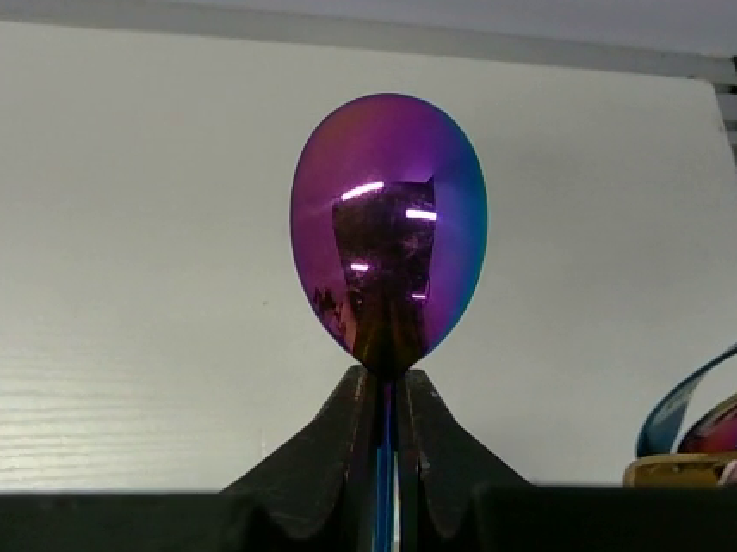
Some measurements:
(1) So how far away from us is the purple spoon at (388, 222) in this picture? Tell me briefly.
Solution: Looking through the camera, the purple spoon at (388, 222) is about 132mm away.
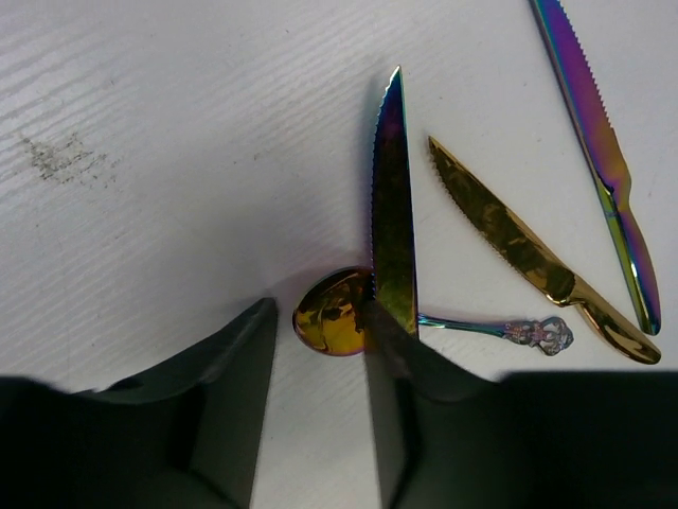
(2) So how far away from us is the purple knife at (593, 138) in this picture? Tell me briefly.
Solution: Looking through the camera, the purple knife at (593, 138) is about 191mm away.
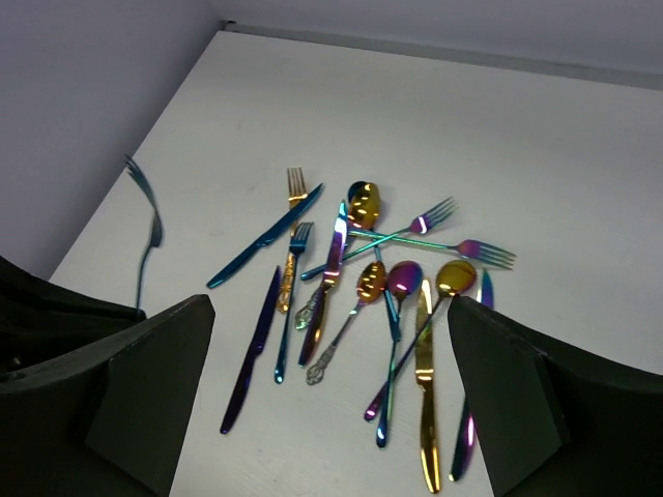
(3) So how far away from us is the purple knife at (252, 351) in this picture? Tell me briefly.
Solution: Looking through the camera, the purple knife at (252, 351) is about 508mm away.
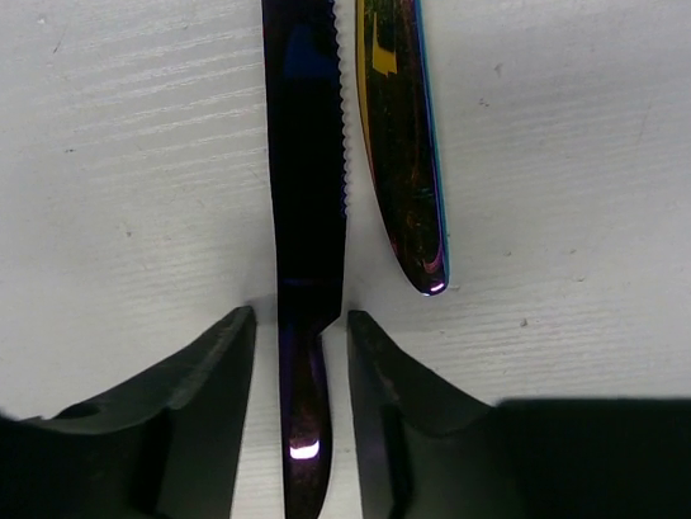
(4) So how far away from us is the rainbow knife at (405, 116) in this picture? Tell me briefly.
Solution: Looking through the camera, the rainbow knife at (405, 116) is about 119mm away.
